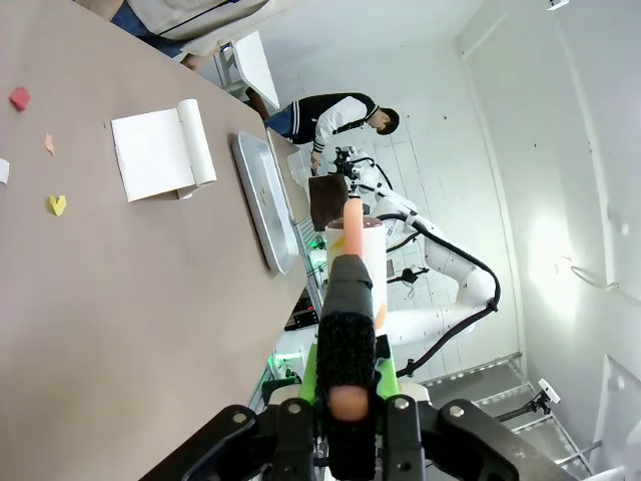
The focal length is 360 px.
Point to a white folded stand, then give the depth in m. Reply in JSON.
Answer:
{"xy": [156, 151], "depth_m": 0.390}

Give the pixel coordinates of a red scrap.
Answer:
[18, 97]

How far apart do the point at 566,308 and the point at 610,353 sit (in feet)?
2.299

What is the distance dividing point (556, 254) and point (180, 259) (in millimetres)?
3265

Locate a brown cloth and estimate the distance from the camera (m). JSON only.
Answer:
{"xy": [326, 200], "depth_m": 0.932}

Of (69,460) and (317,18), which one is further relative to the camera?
(317,18)

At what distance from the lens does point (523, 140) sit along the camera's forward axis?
112.25 inches

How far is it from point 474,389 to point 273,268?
3.975 m

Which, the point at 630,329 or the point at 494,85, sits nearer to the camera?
the point at 630,329

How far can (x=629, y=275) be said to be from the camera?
5.928ft

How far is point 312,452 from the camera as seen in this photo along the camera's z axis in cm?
7.9

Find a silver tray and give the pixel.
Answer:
[263, 200]

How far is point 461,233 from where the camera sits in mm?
3817

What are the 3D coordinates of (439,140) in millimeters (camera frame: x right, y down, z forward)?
(1282, -1138, 3679)

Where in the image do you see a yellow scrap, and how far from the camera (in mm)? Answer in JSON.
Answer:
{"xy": [57, 204], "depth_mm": 260}

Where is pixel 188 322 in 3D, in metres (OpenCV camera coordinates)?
(-0.171, 0.099, 0.444)

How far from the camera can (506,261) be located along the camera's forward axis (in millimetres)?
3804

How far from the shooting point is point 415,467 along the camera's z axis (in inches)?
2.74

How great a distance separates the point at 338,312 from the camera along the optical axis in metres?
0.110

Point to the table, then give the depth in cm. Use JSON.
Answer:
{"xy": [120, 331], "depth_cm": 31.1}

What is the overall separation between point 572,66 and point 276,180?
2.207 m

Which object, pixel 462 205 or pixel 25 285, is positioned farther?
pixel 462 205

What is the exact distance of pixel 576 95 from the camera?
1.897 m
